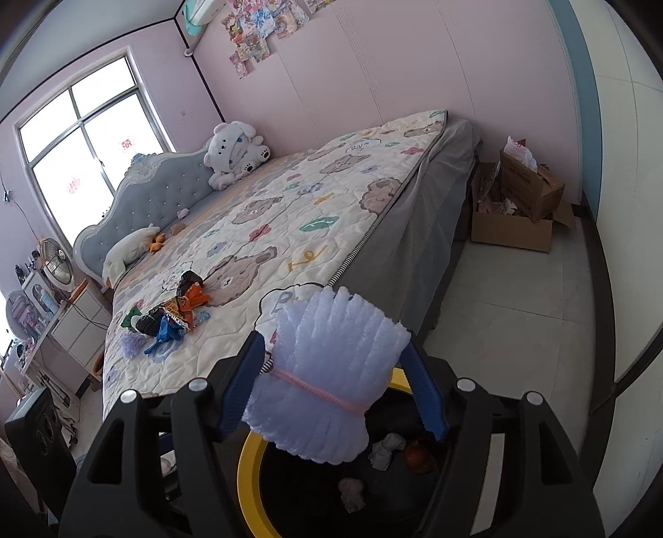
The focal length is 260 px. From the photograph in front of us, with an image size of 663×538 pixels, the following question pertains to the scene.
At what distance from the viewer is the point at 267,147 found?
7.293 ft

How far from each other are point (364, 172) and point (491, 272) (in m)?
0.708

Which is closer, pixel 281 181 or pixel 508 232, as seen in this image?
pixel 508 232

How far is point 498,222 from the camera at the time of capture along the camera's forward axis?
1029mm

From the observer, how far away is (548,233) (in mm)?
863

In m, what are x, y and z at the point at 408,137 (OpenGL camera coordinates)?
(0.337, 0.592, -1.002)

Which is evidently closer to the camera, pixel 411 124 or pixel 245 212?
pixel 245 212

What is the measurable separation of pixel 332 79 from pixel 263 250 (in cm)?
145.3

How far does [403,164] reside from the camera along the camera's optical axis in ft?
2.380

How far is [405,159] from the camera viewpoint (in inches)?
29.57

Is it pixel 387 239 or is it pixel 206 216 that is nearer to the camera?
pixel 387 239

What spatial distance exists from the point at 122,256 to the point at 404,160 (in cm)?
203.9

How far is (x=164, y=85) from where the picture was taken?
1677 millimetres

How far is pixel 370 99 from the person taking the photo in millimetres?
1353

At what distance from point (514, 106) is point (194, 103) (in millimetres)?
2821

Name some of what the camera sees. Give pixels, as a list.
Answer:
- pink band (318,392)

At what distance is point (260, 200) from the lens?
3.433ft

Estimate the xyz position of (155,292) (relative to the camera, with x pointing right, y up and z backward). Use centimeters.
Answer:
(-61.0, -8.1, -71.8)
